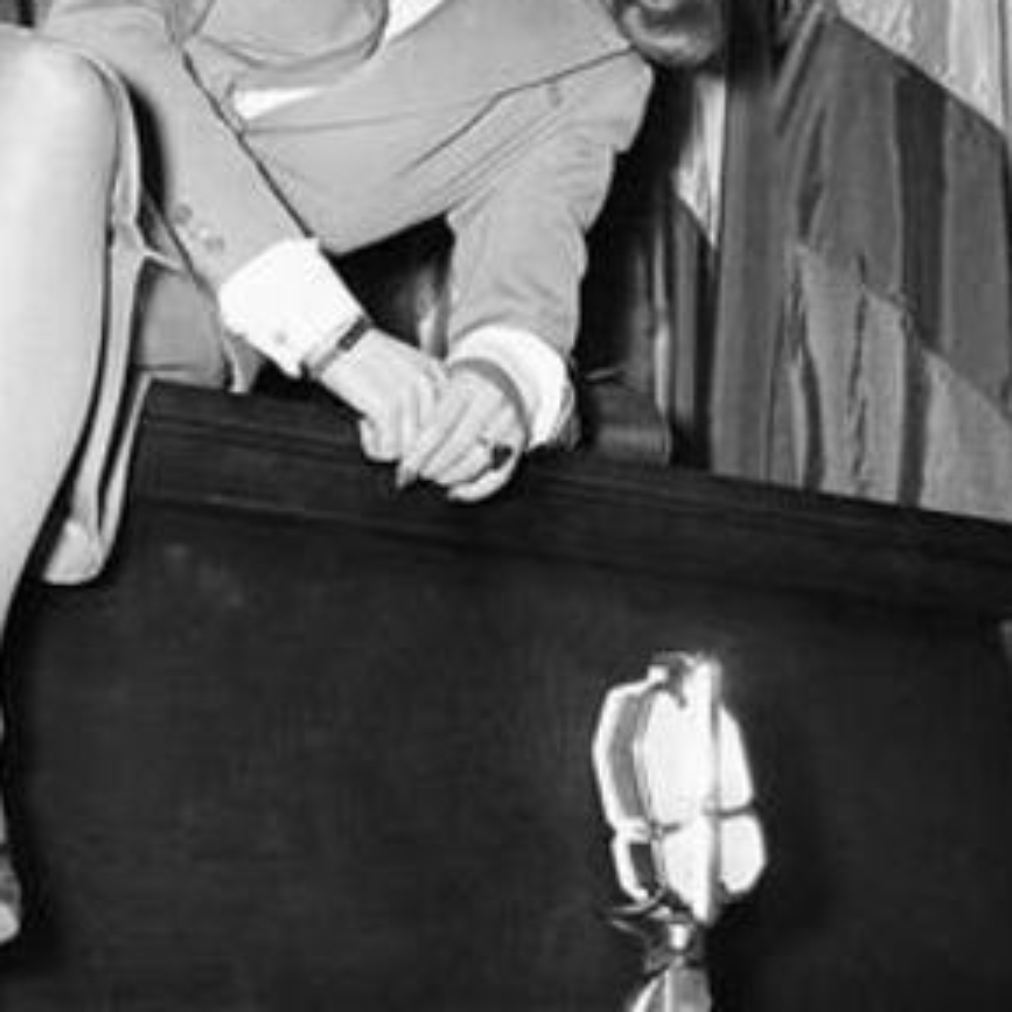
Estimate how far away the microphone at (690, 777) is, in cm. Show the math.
Opposite edges: (651, 664), (708, 930)
Physical size across the view ≈ 17.7 cm
Size in pixels = √((708 - 651)² + (930 - 664)²) = 272 px
Focal length ≈ 3800 px
Depth = focal length × physical size / size in pixels = 3800 × 17.7 / 272 = 247.3 cm
